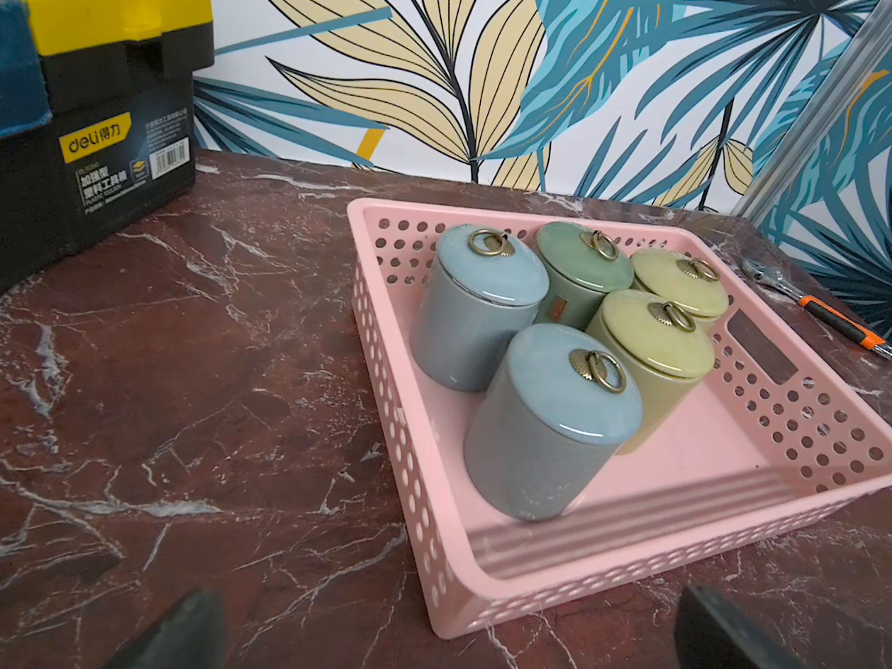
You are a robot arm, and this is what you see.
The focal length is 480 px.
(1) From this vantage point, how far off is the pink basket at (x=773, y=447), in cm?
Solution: approx. 38.8 cm
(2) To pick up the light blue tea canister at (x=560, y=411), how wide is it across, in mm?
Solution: approx. 73 mm
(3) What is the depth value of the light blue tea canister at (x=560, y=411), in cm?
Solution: approx. 24.1 cm
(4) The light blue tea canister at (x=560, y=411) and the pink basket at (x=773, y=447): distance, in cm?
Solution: approx. 25.9 cm
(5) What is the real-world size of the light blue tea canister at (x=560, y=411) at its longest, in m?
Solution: approx. 0.111 m
